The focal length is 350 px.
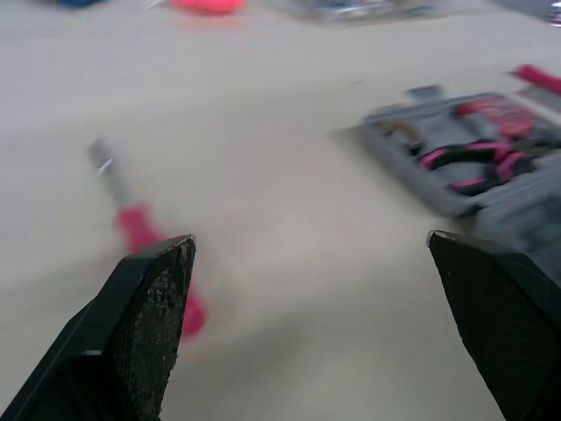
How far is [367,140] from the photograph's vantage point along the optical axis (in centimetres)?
29.2

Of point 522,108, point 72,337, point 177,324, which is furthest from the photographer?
point 522,108

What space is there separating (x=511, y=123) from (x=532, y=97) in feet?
0.513

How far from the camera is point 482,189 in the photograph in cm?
25.0

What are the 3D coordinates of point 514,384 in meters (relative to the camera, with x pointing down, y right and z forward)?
(0.034, 0.045, 0.067)

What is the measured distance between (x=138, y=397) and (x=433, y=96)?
1.385 feet

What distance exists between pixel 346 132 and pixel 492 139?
0.133m

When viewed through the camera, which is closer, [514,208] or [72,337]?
[72,337]

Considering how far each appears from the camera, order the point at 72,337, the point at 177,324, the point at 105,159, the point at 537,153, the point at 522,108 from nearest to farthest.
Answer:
the point at 72,337 < the point at 177,324 < the point at 105,159 < the point at 537,153 < the point at 522,108

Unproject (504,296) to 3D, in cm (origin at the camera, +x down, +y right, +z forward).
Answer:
(1.7, 4.5, 6.9)

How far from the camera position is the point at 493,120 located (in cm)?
33.1

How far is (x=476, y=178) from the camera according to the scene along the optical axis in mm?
260

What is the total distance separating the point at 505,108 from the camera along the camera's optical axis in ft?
1.154

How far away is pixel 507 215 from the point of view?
23.5 centimetres

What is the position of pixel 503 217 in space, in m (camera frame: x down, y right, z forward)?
(0.003, 0.150, 0.233)

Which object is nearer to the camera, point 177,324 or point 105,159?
point 177,324

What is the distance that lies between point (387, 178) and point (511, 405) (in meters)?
0.211

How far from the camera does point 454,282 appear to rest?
9.0 cm

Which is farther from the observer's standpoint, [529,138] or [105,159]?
[529,138]

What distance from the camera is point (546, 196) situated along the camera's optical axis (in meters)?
0.258

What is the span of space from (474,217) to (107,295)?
240 mm

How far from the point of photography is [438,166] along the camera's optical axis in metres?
0.264
